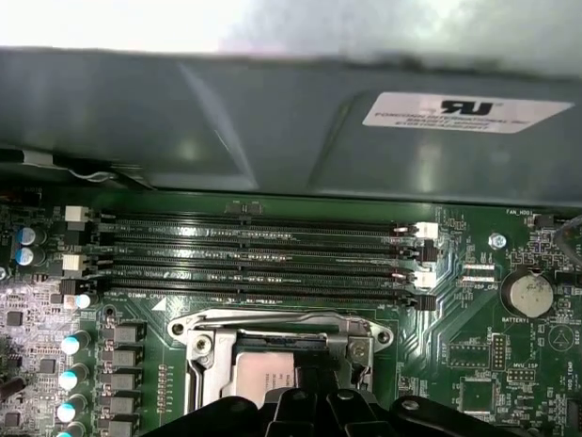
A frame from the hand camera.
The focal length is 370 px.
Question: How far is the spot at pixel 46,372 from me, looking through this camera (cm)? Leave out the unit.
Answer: 16.7

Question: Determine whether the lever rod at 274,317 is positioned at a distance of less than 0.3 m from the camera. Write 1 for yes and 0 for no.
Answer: 1

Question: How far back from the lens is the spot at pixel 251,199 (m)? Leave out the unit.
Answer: 0.172

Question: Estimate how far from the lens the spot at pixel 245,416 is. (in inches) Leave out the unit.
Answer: 3.8

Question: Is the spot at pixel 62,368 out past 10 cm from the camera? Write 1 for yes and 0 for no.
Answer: 1

